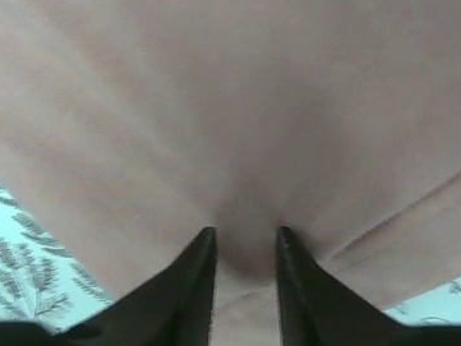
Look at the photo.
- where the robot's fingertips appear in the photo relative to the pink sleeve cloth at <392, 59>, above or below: below
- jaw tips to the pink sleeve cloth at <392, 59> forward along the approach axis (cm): 1.4
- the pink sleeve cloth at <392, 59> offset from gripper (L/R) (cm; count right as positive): 3.5
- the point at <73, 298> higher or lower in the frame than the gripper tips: lower
